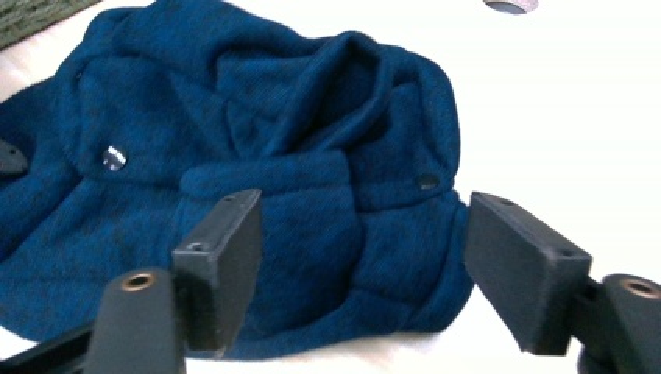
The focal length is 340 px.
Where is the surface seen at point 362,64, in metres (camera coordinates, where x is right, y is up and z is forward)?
(0.016, 0.059, 0.165)

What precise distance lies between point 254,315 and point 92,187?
0.417ft

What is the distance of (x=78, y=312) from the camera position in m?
0.16

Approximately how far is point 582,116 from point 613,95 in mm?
33

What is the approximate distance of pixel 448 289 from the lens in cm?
15.1

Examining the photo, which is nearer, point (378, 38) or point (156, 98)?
point (156, 98)

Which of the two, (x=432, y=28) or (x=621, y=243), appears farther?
(x=432, y=28)

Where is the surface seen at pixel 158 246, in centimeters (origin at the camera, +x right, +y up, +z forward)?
(-8.9, -3.1, 17.4)

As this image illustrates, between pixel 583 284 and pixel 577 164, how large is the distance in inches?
7.08

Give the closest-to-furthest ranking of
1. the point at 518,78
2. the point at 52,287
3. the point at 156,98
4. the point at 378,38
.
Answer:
the point at 52,287, the point at 156,98, the point at 518,78, the point at 378,38

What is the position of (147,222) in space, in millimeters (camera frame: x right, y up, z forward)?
(-96, -19, 178)

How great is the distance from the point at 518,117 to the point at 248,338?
0.21m

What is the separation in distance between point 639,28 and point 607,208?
18.1 centimetres

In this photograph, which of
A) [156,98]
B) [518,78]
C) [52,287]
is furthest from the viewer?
[518,78]

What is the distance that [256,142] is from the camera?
179mm

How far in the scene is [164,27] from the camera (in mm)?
190

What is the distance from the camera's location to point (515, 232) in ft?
0.25

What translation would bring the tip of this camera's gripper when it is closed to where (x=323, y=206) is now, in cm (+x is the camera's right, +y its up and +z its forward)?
(-1.2, -0.2, 3.5)

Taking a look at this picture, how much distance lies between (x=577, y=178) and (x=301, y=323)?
7.23 inches

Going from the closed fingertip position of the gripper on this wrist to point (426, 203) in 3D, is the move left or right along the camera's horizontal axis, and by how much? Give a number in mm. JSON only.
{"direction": "right", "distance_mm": 38}

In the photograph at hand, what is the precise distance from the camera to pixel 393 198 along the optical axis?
0.17m

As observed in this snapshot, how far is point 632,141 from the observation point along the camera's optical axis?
21.6 centimetres

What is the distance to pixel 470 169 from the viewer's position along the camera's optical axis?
21.0cm

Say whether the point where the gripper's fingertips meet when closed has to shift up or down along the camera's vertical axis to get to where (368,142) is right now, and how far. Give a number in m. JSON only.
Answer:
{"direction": "up", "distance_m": 0.029}

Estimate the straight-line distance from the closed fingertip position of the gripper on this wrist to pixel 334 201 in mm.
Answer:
37

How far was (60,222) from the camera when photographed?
18.5 cm
